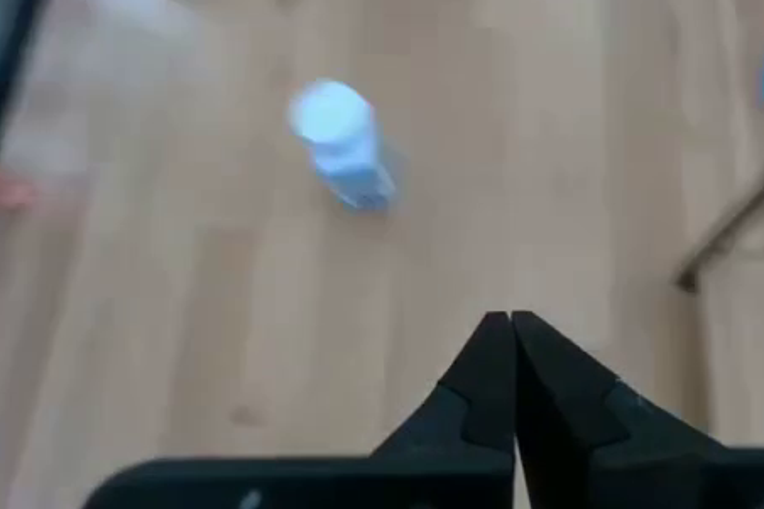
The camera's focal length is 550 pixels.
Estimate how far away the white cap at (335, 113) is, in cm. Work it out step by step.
Real size ≈ 3.9 cm
Edges: (307, 142), (356, 93)
Apparent size = √((356 − 307)² + (142 − 93)²) = 69 px
Depth = focal length × real size / apparent size = 550 × 3.9 / 69 = 31.1 cm
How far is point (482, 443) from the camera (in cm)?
6.0
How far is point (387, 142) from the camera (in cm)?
39.1
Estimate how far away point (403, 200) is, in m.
0.375
